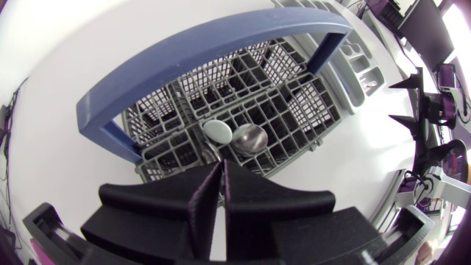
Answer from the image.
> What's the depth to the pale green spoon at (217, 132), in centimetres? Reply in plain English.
The distance from the camera to the pale green spoon at (217, 132) is 12.6cm.
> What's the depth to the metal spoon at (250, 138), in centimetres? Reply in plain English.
The distance from the camera to the metal spoon at (250, 138) is 12.8cm.
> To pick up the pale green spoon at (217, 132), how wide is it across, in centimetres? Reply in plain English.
Edge to edge, the pale green spoon at (217, 132) spans 1.7cm.
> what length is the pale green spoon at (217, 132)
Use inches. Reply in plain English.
The real-world length of the pale green spoon at (217, 132) comes to approximately 0.9in.
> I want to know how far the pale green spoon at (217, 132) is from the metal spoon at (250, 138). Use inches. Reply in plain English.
The 3D distance between the pale green spoon at (217, 132) and the metal spoon at (250, 138) comes to 1.0in.
